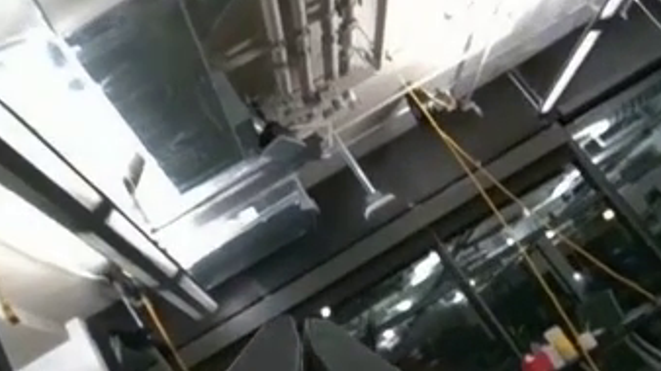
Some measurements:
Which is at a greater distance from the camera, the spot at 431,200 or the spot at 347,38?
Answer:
The spot at 431,200.
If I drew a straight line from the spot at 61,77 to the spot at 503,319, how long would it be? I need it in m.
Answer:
3.57 m.
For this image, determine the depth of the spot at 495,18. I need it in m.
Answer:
4.44 m.
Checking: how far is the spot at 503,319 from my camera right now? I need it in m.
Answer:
4.66 m.
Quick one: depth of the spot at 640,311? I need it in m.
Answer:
4.34 m.
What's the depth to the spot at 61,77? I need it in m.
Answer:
2.16 m.
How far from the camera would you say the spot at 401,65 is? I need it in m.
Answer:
4.30 m.
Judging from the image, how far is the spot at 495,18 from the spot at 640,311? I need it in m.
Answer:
2.13 m.
